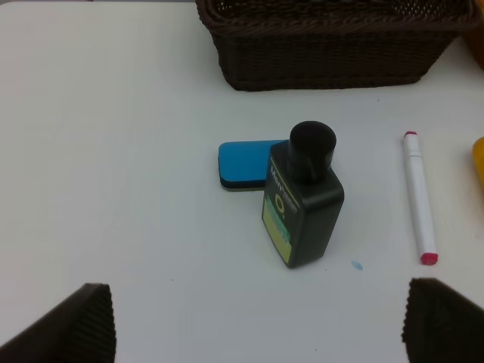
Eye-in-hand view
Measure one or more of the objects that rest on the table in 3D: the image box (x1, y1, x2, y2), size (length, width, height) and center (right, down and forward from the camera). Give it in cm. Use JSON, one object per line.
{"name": "black bottle", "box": [262, 121, 344, 268], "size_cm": [6.5, 3.4, 13.7], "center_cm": [4.4, 1.5, 36.1]}
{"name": "white marker pen", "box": [403, 131, 438, 265], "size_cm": [14.5, 1.7, 1.6], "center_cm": [16.9, 1.2, 44.5]}

